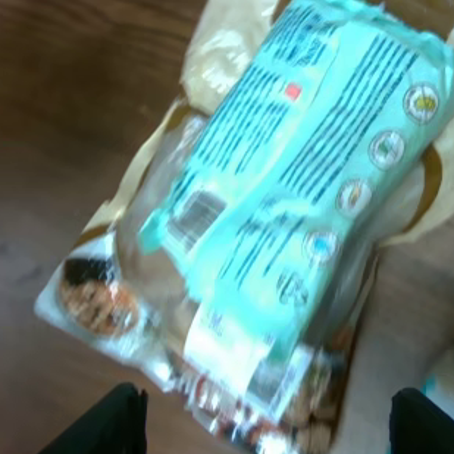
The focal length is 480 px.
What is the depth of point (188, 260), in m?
0.17
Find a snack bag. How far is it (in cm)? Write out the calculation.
Location: (143, 296)
Edges: (186, 57), (439, 224)
Size in pixels = sqrt((439 - 186)^2 + (224 - 57)^2) = 303 px
Actual size: about 12.4 cm
Depth = focal length * actual size / size in pixels = 480 * 12.4 / 303 = 19.6 cm
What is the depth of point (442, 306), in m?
0.19
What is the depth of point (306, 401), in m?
0.19
